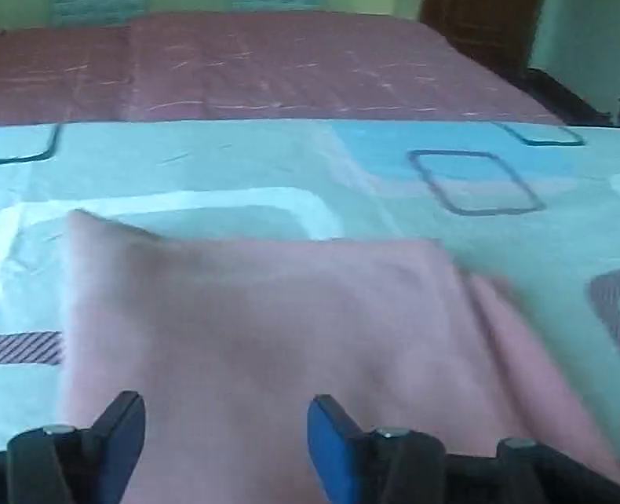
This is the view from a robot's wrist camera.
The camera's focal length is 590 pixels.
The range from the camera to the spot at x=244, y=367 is 10.3 in.
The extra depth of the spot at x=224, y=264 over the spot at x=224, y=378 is 2.8 in.
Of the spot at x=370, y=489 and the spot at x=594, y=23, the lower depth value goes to the spot at x=370, y=489.
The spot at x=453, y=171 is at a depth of 20.4 in.
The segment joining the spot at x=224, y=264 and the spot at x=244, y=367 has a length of 3.1 in.
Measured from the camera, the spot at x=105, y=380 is 9.1 in away.
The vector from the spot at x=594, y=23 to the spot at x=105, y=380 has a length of 132.5 in.
